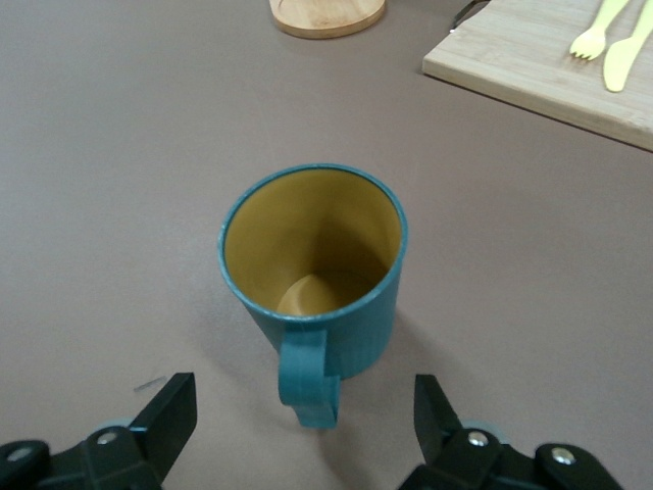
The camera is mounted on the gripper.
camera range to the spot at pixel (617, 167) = 30.2cm
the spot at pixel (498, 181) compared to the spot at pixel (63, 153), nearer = The spot at pixel (498, 181)
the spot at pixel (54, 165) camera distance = 36.9cm
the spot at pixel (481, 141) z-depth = 33.2cm
